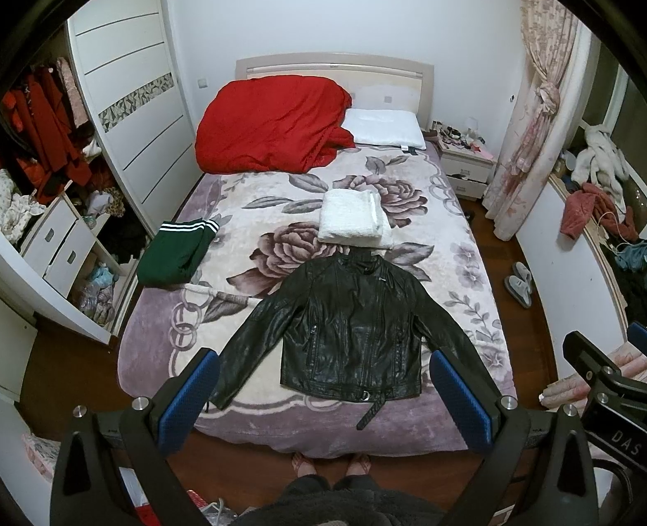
Find a black leather jacket and give the pixel. Not visible? Then just say missing. 351,329
At which pixel can you see a white pillow, and how far away, in m? Not visible? Then just say missing. 384,128, 1.49 m
Point to the folded white fleecy garment, then give the depth in m. Not visible? Then just say missing. 353,217, 0.96 m
What's the camera depth reading for point 449,294? Reply in plain English. Roughly 0.89 m.
